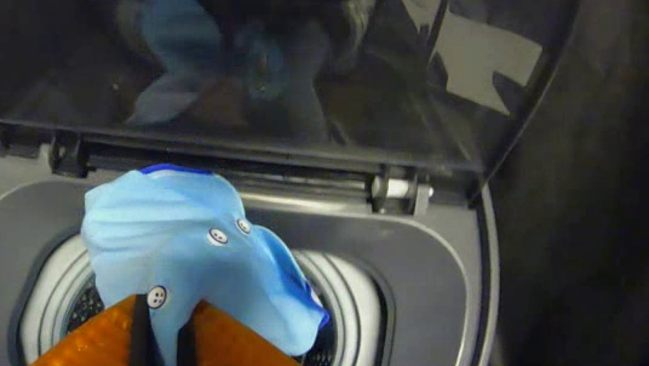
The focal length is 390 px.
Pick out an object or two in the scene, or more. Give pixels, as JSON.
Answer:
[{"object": "washing machine", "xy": [446, 290]}, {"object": "light blue garment", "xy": [188, 252]}]

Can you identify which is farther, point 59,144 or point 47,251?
point 47,251

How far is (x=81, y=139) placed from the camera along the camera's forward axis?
0.22m

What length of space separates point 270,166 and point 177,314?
0.15 meters

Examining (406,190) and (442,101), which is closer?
(442,101)

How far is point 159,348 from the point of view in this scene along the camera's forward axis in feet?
0.35

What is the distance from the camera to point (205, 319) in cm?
12.2

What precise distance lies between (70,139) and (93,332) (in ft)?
0.59

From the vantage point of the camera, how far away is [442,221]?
0.974 ft

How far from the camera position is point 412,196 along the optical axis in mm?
272

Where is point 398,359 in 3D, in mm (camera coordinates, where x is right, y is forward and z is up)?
(70, 258, -147)

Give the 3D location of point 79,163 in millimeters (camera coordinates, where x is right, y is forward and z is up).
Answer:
(-163, 225, 12)

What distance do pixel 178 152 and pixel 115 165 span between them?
0.05 meters

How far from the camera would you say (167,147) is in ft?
0.78

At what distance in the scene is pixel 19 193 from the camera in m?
0.21

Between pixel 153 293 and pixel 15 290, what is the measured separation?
20.1cm

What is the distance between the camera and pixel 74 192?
225mm
